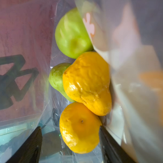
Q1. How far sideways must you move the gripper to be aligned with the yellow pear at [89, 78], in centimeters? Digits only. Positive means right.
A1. 2.1

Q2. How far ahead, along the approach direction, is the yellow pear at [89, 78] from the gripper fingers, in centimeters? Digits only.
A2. 3.1

